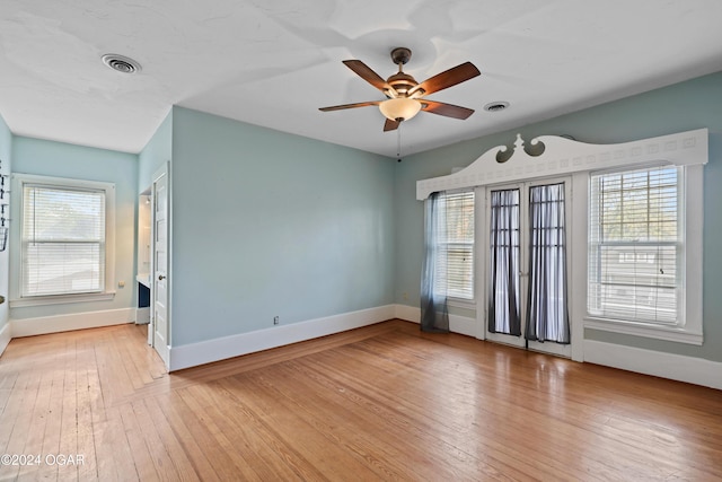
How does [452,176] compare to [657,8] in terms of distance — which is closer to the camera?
[657,8]

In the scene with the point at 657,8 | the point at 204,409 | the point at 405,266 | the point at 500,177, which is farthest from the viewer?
the point at 405,266

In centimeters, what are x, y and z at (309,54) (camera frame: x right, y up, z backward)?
(-41, 148, -267)

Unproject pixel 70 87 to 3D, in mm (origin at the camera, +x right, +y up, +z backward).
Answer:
(-2759, 1457, -3193)

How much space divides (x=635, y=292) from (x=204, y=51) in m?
4.62

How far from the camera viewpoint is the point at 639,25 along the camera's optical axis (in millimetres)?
2334

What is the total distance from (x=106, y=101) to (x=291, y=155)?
2.04 m

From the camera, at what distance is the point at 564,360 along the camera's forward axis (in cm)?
387

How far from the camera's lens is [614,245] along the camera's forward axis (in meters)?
3.63

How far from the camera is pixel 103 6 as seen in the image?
2.10m

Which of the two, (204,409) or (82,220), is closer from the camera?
(204,409)

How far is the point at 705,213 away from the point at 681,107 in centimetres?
104

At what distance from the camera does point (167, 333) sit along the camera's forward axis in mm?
3645

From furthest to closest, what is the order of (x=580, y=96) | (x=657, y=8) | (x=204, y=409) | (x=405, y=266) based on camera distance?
1. (x=405, y=266)
2. (x=580, y=96)
3. (x=204, y=409)
4. (x=657, y=8)

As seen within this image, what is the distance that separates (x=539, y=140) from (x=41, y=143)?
680 centimetres

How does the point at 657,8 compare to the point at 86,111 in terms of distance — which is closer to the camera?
the point at 657,8

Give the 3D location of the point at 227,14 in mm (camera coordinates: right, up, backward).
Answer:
(-872, 1479, -2193)

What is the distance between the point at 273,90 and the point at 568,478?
3.77 metres

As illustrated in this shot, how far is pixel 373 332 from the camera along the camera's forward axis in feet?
16.8

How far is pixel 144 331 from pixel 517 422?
204 inches

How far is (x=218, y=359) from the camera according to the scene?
3.86m

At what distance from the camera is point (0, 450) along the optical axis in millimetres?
2209

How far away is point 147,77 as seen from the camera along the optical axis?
3.01 metres
